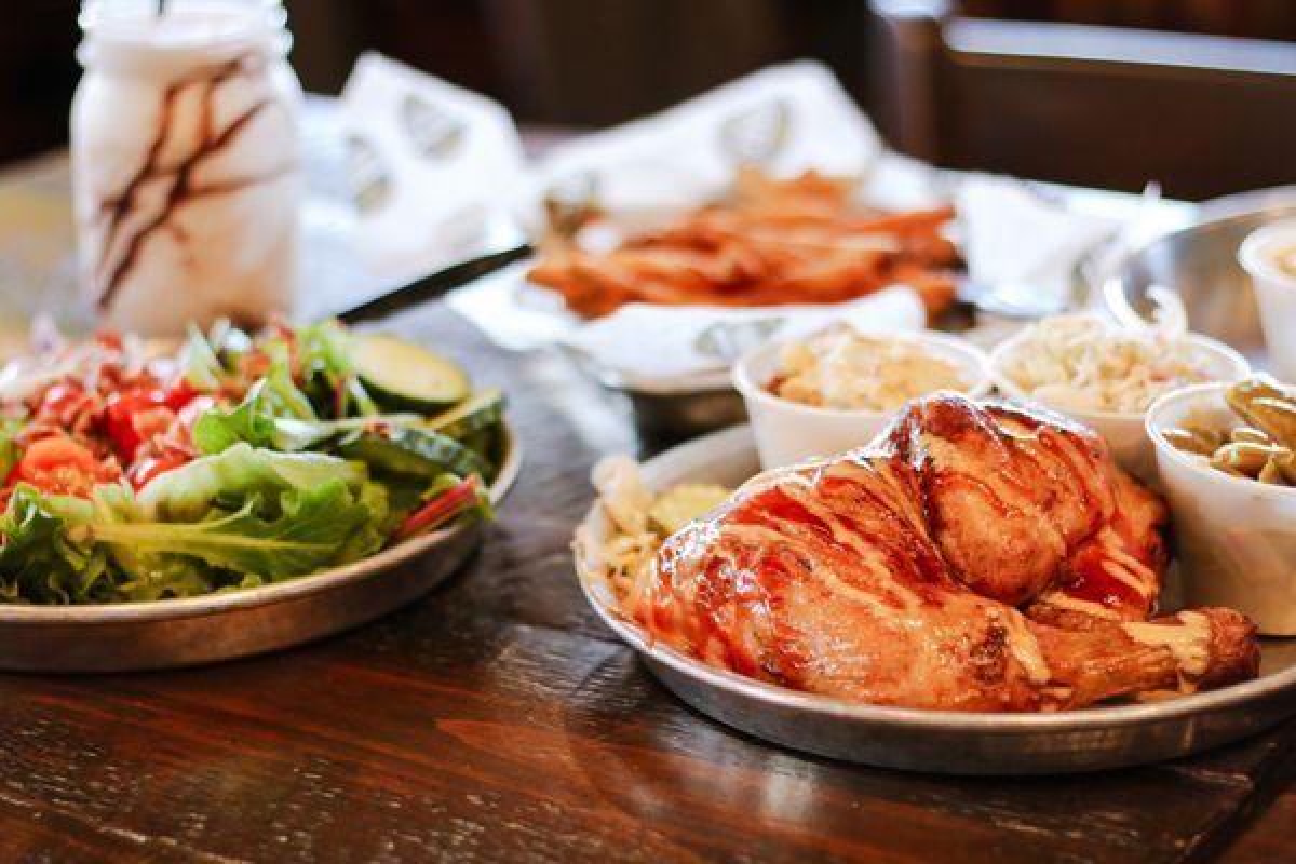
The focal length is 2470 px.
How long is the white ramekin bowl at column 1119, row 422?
around 7.4 cm
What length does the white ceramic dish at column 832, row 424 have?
around 7.5 cm
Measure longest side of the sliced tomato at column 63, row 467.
around 3.2 cm
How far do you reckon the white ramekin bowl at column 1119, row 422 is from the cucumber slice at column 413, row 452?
around 21.5 cm
